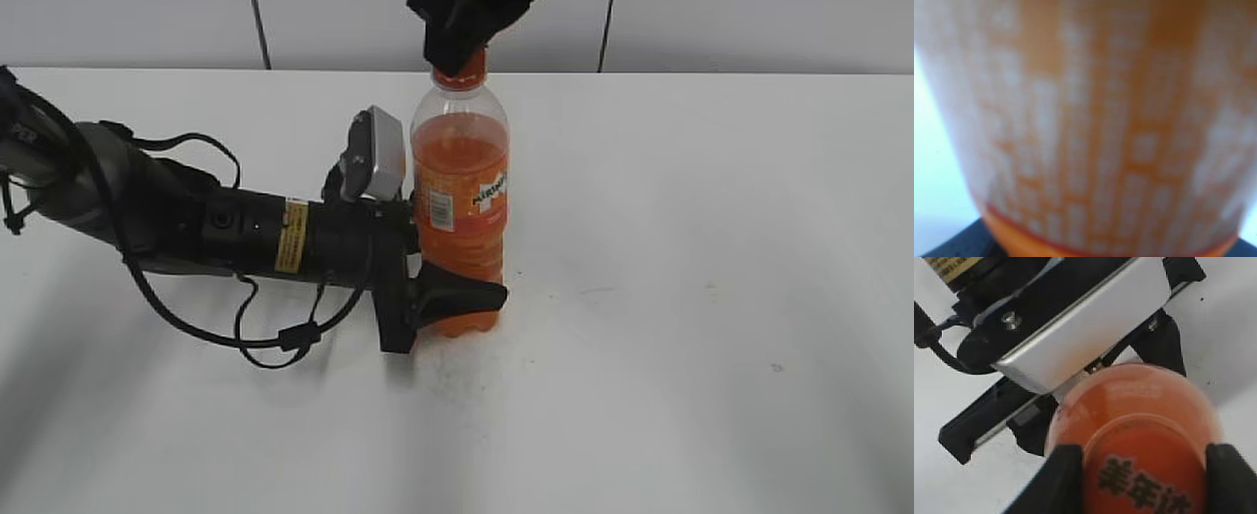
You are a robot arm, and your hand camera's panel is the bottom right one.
For the small round screw cap near <1143, 499> and pixel <1040, 448>, whose distance to the camera is larger?
Pixel <1040, 448>.
Please report the distance between the lens and pixel <1159, 265>. (Unit: mm)
About 184 mm.
Estimate the depth separation of pixel <934, 407> relative to pixel <1063, 451>. (Unit: mm)
About 247 mm.
